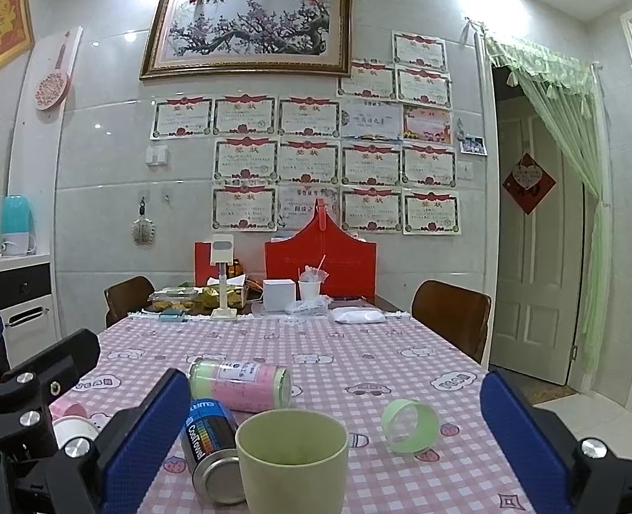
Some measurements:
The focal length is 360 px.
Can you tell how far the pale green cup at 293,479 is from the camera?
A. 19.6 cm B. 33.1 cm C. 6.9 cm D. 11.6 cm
A
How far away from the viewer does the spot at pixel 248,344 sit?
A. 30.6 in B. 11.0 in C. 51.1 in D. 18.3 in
A
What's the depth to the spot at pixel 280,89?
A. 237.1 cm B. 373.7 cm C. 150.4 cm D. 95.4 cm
C
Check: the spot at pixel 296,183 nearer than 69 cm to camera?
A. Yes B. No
B
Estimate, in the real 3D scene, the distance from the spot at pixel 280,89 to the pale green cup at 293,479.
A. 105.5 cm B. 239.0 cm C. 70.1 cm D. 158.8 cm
D
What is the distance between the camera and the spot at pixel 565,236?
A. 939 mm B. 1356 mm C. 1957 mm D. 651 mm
C
